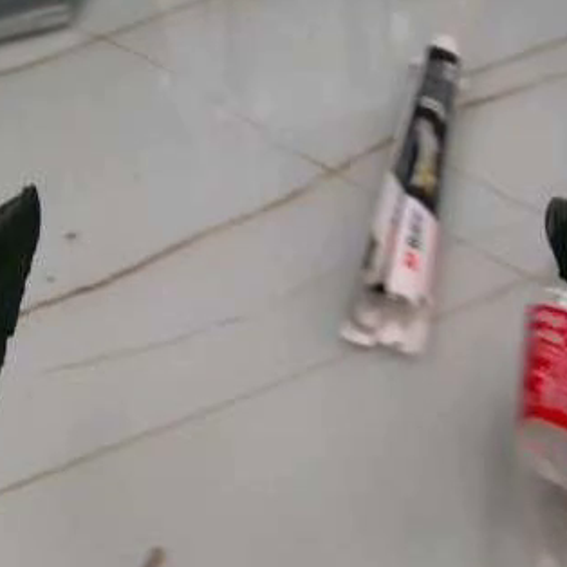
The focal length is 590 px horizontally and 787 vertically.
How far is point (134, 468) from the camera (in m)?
0.268
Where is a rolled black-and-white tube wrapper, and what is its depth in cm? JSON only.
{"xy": [414, 186], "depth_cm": 31.1}
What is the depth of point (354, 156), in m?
0.380
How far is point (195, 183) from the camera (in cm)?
39.7
